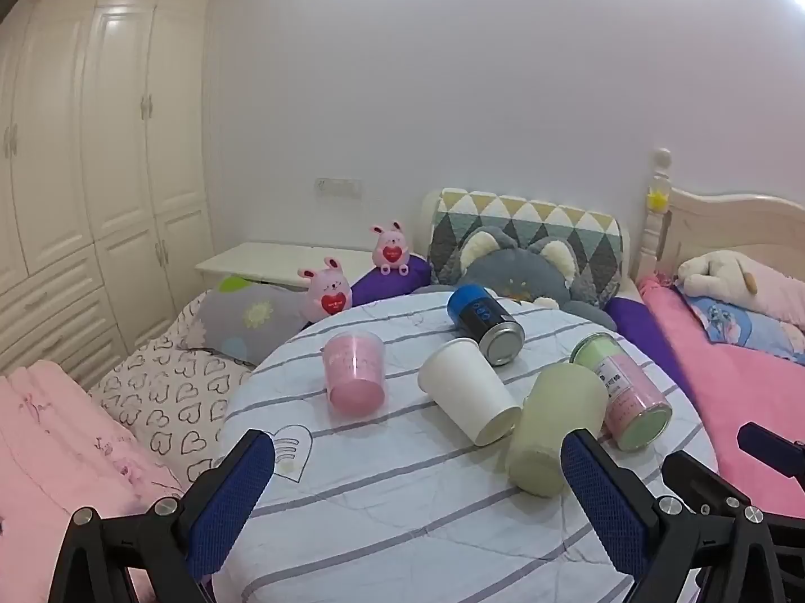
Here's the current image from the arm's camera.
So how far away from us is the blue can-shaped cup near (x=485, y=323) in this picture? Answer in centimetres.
39.7
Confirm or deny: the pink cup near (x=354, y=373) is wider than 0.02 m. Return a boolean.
True
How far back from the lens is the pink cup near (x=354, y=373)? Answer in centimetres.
31.5
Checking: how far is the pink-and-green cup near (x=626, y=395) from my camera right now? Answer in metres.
0.282
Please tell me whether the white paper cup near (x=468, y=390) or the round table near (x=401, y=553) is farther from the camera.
white paper cup
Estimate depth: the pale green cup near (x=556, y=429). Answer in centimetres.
24.3
